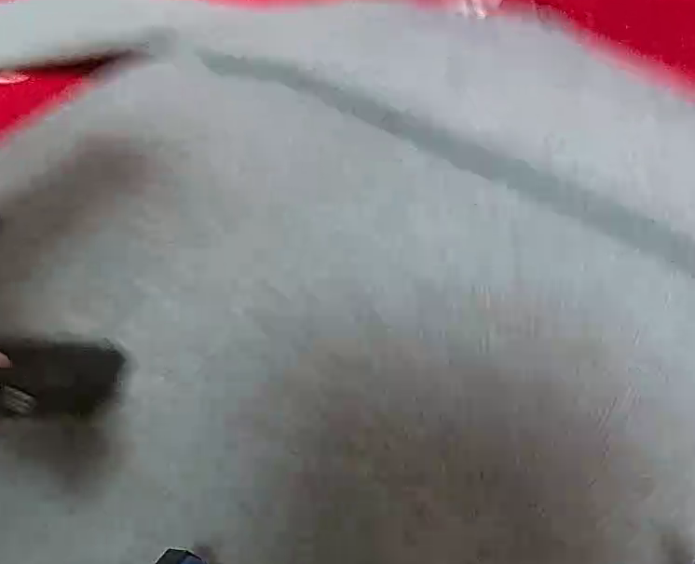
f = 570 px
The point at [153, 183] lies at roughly 214 mm from the camera.
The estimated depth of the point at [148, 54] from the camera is 288 mm.
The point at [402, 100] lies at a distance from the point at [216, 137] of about 77 mm.
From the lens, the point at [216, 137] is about 232 mm away.
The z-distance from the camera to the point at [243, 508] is 132 mm.
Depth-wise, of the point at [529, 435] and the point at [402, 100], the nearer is the point at [529, 435].
